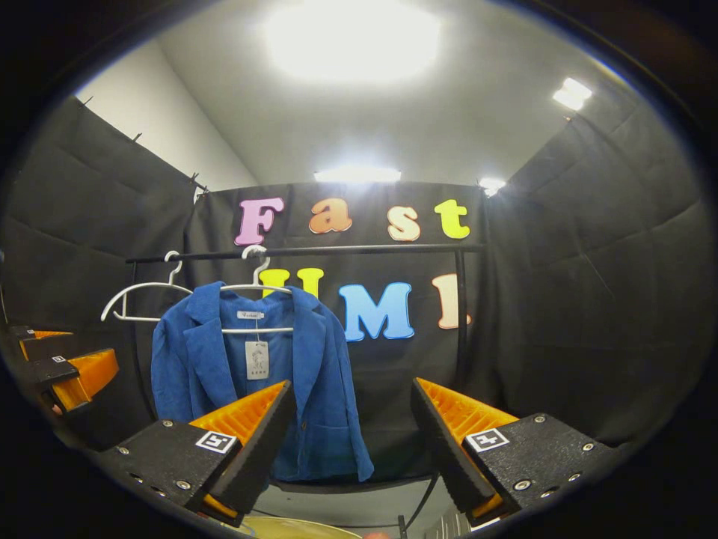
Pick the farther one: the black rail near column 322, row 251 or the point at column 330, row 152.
point at column 330, row 152
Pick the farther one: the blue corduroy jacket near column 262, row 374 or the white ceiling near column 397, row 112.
white ceiling
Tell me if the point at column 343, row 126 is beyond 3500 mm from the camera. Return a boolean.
False
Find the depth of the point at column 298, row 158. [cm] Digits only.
269.6
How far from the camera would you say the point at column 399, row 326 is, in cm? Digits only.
102.8
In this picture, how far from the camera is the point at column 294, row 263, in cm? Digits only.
113.7
